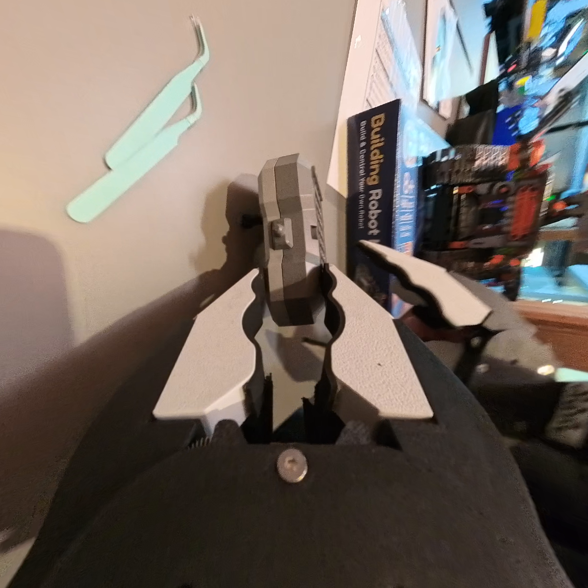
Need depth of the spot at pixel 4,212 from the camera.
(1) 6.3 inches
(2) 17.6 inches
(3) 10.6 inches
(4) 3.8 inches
4
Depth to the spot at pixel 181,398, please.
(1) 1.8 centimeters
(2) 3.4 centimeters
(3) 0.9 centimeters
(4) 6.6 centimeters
4
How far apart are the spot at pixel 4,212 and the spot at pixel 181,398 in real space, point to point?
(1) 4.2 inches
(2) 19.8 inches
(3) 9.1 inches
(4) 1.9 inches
1
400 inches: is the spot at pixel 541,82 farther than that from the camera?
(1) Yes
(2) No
2
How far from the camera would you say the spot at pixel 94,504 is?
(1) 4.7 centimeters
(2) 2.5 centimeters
1
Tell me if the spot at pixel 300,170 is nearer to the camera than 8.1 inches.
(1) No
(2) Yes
2
